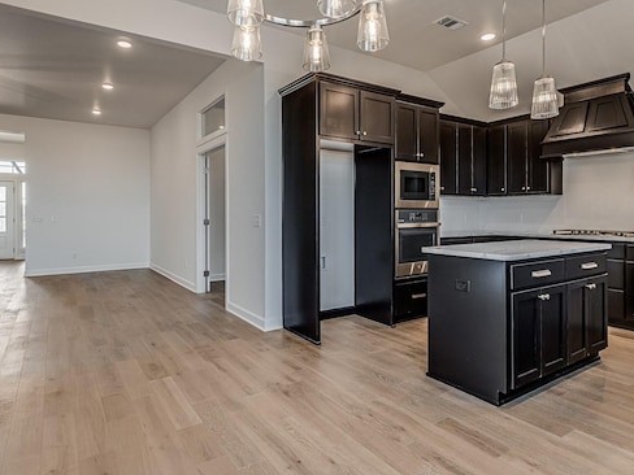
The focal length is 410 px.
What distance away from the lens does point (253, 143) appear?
4431mm

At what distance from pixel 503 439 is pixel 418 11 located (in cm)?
366

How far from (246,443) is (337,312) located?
269 cm

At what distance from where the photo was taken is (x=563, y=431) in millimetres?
2285

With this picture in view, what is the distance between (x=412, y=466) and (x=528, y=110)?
5030 millimetres

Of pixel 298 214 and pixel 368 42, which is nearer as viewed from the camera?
pixel 368 42

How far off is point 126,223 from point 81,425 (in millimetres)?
7022

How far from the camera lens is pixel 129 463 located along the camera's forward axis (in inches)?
80.6

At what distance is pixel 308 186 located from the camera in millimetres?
3814

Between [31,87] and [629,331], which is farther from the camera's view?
[31,87]

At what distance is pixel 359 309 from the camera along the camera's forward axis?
4867mm

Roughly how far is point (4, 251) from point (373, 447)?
11.9 meters

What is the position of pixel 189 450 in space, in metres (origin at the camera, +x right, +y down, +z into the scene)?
(-0.66, 1.10, 2.15)

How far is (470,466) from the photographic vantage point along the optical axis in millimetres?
1979

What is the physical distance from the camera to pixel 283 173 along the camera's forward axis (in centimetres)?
427

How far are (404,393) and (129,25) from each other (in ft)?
12.2

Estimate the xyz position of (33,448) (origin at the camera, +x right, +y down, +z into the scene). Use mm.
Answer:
(-1477, 1097, 2183)

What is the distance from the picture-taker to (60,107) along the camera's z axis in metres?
7.09

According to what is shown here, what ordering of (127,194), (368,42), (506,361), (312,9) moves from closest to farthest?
(368,42)
(506,361)
(312,9)
(127,194)

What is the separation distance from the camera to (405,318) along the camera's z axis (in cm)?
448

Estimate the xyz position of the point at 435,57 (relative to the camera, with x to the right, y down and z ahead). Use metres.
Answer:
(1.50, -2.27, 5.09)

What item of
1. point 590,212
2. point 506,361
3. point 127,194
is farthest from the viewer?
point 127,194

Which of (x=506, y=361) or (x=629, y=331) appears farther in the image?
(x=629, y=331)
